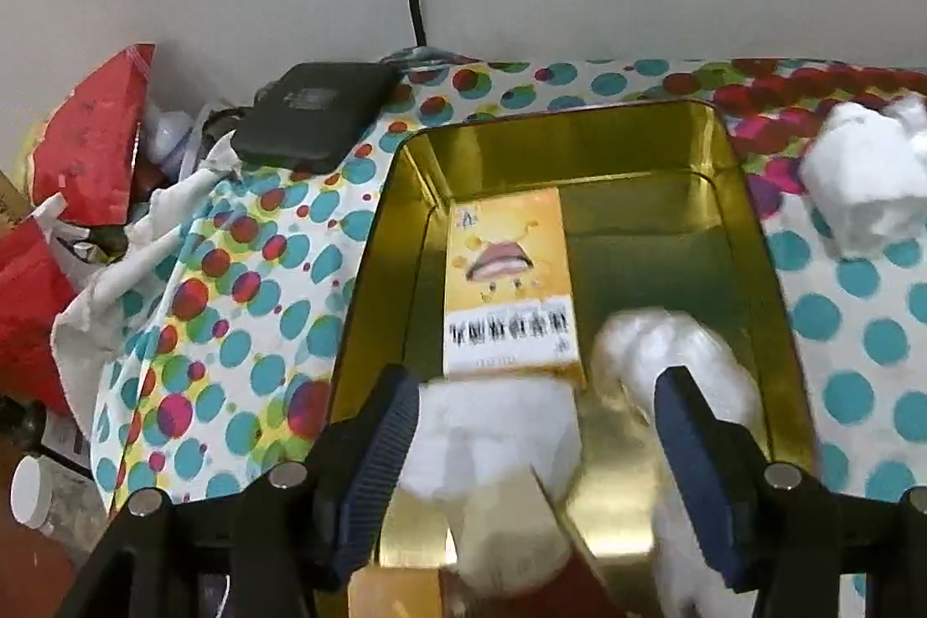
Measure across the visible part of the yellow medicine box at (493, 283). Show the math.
Actual size ≈ 5.2 cm
Edge pixels: (444, 283), (571, 283)
Size in pixels = 571 − 444 = 127 px
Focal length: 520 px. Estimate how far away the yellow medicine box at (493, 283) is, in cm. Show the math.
Depth = focal length × actual size / size in pixels = 520 × 5.2 / 127 = 21.3 cm
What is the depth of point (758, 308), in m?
0.187
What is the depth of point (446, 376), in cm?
18.4
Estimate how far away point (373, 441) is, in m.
0.085
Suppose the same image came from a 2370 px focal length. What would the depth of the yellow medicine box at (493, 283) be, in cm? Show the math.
Depth = focal length × actual size / size in pixels = 2370 × 5.2 / 127 = 97.0 cm
